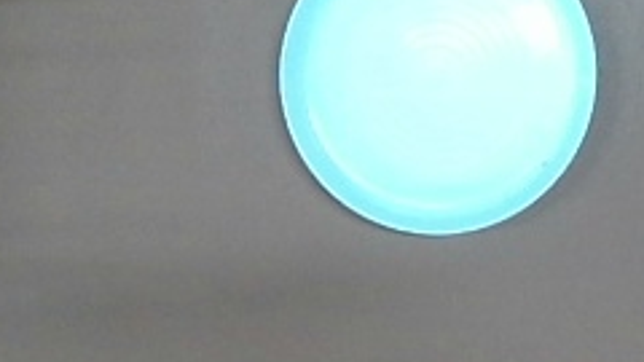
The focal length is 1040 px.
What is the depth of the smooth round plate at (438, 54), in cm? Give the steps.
Physical span ~ 18.5 cm
Opposite edges: (280, 75), (594, 75)
Span in pixels = 594 - 280 = 314 px
Depth = focal length * physical span / span in pixels = 1040 * 18.5 / 314 = 61.3 cm
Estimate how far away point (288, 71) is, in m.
0.614
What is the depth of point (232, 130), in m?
0.630
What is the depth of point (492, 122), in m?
0.620
